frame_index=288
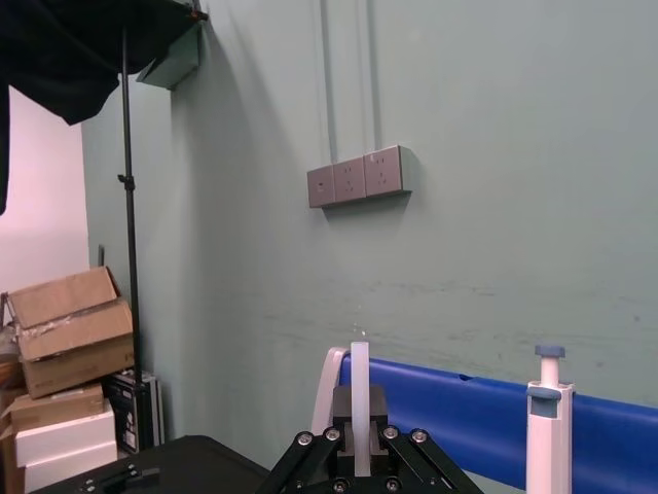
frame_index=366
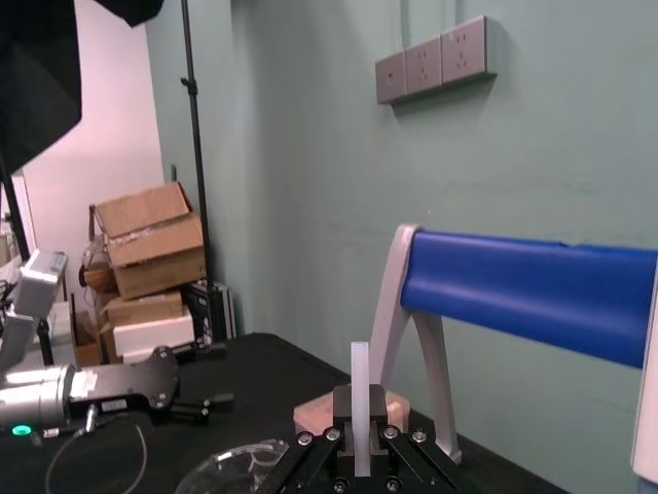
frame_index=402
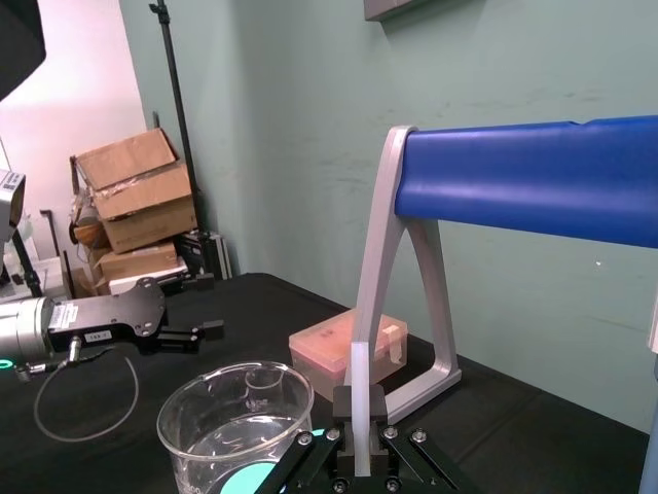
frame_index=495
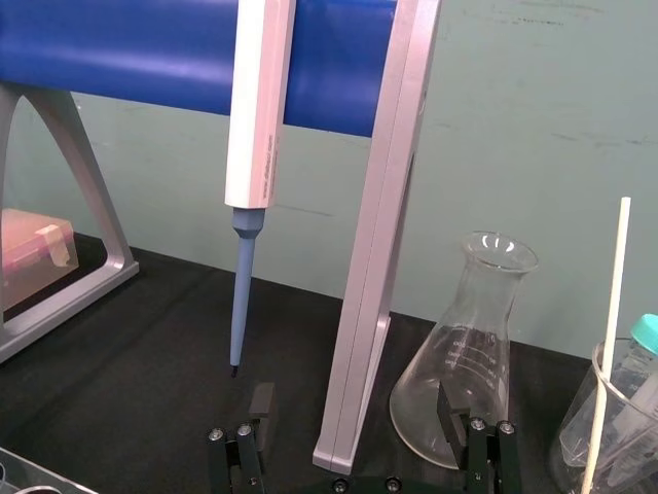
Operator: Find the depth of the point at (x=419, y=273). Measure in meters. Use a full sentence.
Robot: The estimated depth of the point at (x=419, y=273) from the camera is 0.68 meters.
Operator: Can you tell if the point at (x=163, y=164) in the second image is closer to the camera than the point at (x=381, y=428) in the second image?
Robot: no
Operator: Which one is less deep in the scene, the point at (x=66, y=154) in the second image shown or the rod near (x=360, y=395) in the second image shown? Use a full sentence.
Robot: Between the point at (x=66, y=154) in the second image shown and the rod near (x=360, y=395) in the second image shown, the lens is nearest to the rod near (x=360, y=395) in the second image shown.
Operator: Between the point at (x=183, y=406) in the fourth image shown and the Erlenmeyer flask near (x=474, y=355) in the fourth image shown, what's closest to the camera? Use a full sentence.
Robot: Weighing the point at (x=183, y=406) in the fourth image shown against the Erlenmeyer flask near (x=474, y=355) in the fourth image shown for camera distance, the nearer is the Erlenmeyer flask near (x=474, y=355) in the fourth image shown.
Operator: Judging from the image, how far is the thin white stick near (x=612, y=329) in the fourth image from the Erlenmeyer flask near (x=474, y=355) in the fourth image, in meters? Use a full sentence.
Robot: The distance from the thin white stick near (x=612, y=329) in the fourth image to the Erlenmeyer flask near (x=474, y=355) in the fourth image is 0.09 meters.
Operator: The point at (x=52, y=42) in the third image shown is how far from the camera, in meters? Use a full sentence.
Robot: The picture puts the point at (x=52, y=42) in the third image shown at a depth of 2.09 meters.
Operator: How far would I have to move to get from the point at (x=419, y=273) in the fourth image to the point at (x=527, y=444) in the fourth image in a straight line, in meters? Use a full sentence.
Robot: The distance separating the point at (x=419, y=273) in the fourth image and the point at (x=527, y=444) in the fourth image is roughly 0.40 meters.
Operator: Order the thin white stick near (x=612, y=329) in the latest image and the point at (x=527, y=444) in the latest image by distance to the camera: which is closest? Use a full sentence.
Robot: The thin white stick near (x=612, y=329) in the latest image and the point at (x=527, y=444) in the latest image differ in depth, and the closer of them is the thin white stick near (x=612, y=329) in the latest image.
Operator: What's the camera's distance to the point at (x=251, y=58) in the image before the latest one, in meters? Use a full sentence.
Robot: The estimated depth of the point at (x=251, y=58) in the image before the latest one from the camera is 1.24 meters.
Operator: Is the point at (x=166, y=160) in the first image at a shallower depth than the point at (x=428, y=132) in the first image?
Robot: no
